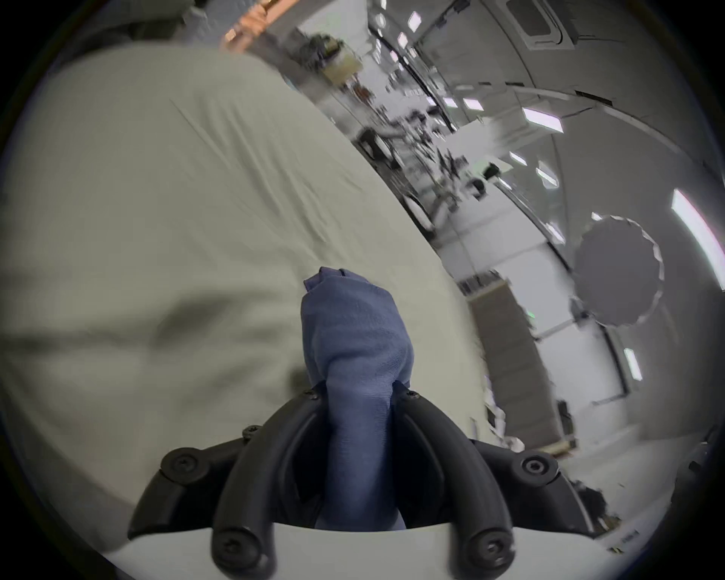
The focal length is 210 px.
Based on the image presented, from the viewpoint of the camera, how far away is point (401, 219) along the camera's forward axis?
0.876m

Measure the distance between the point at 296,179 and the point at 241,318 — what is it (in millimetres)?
284

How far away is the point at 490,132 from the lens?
4.170 metres

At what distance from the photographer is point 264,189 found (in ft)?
0.867

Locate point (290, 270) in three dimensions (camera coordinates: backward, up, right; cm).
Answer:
(-25.0, 2.5, -8.7)

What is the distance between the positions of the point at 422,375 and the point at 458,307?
80.1 cm

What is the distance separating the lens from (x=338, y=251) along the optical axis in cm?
35.6

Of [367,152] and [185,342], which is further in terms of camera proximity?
[367,152]

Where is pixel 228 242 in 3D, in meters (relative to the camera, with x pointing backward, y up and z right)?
(-0.191, 0.050, -0.139)

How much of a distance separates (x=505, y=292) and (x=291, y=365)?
1.563m

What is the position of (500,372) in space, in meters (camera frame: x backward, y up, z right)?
(-1.049, -0.487, 0.820)

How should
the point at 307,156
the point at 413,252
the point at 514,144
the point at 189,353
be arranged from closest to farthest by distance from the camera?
1. the point at 189,353
2. the point at 307,156
3. the point at 413,252
4. the point at 514,144

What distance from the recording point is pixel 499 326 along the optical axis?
4.009 feet

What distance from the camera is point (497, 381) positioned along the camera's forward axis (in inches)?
40.68

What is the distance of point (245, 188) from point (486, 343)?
145.7 centimetres

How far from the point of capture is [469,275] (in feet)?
9.685

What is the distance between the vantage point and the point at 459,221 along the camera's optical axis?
371.9 centimetres

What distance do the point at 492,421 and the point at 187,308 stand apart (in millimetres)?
1167

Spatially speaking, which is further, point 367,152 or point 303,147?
point 367,152

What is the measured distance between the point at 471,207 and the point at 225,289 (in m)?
4.472

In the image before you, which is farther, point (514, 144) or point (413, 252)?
point (514, 144)

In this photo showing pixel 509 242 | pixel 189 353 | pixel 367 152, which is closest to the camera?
pixel 189 353

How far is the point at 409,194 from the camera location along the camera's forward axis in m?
2.720
